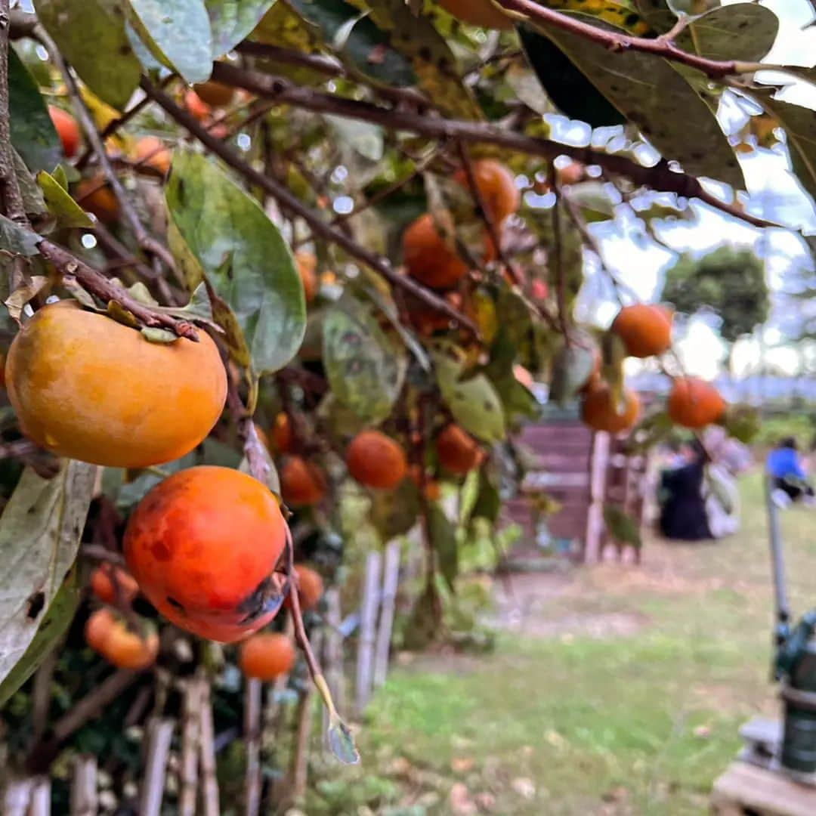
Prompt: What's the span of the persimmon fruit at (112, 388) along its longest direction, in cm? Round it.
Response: Looks like 7 centimeters.

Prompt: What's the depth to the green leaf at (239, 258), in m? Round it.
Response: It's about 0.53 meters away.

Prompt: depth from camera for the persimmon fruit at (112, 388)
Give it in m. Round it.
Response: Depth: 0.42 meters.

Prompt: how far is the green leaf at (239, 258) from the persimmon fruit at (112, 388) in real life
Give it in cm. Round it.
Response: About 13 centimeters apart.

